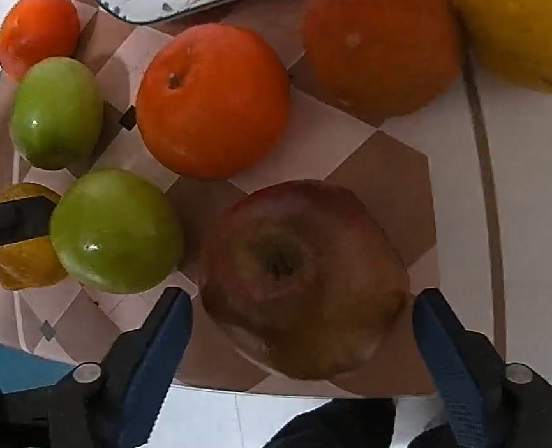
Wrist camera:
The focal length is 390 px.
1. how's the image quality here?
Slightly soft and a bit dim
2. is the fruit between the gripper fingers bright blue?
No, it's a dull brownish red.
3. Quick one: depth of the red apple seen at column 304, row 279?
0.097 metres
4. What's the distance to the surface at column 341, row 176 from the camera position?
0.154 metres
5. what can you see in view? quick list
A reddish apple-like fruit, several orange fruits, two green fruits, some yellowish items, part of a white dish, a tiled surface and dark gripper parts.
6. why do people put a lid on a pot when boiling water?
It traps heat so the water boils faster.
7. Quick check: how far is the red apple seen at column 304, row 279 from the surface at column 191, row 66?
0.083 metres
8. As seen in the photo, which lies farther from the camera: the surface at column 401, row 203 or the surface at column 519, row 20?
the surface at column 401, row 203
